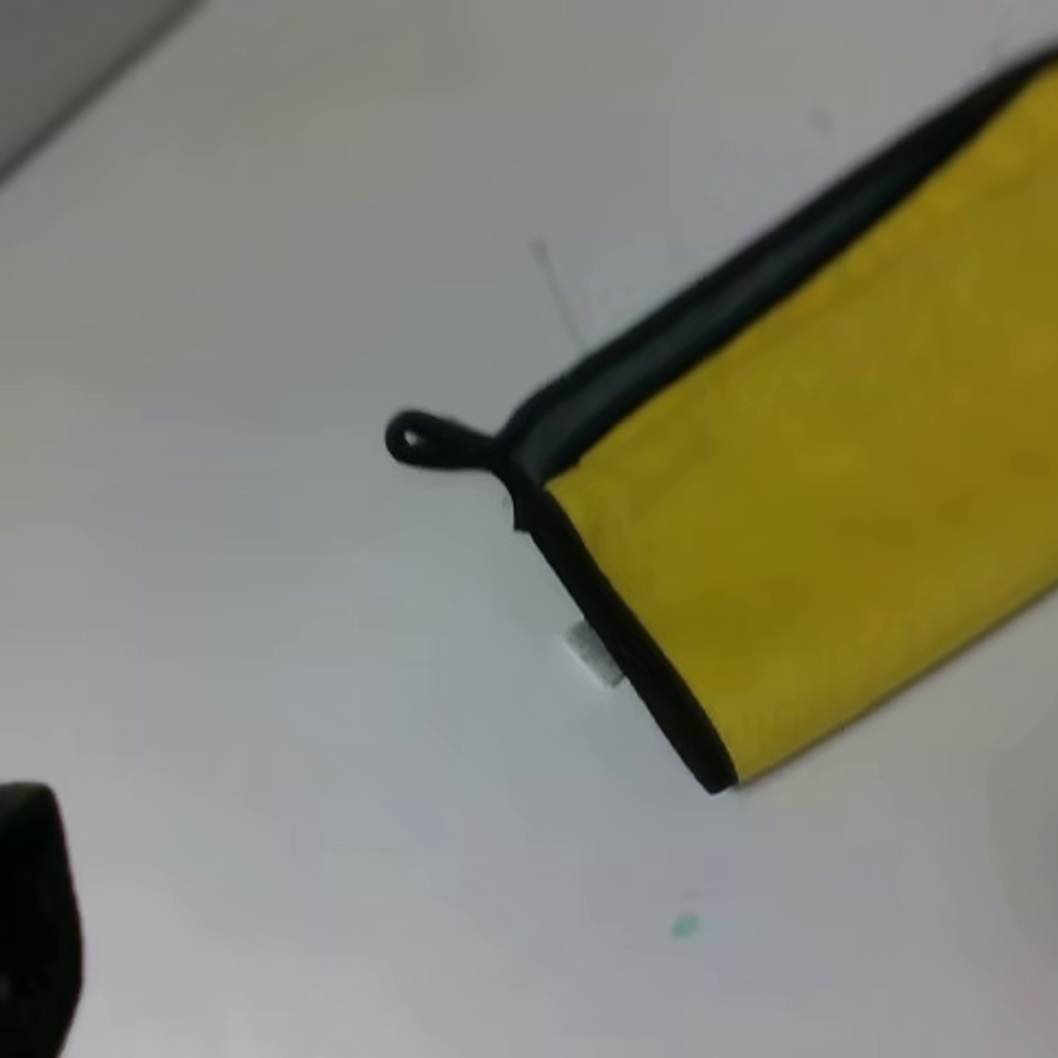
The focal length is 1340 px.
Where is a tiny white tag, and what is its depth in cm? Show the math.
Pixel: (589, 653)
Edge pixels: (571, 626), (618, 685)
Apparent size = sqrt((618 - 571)**2 + (685 - 626)**2) = 75 px
True size ~ 2.6 cm
Distance from the camera = focal length * true size / apparent size = 1340 * 2.6 / 75 = 46.5 cm
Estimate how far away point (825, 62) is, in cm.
50.6
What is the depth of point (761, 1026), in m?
0.41
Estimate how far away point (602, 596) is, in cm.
43.6
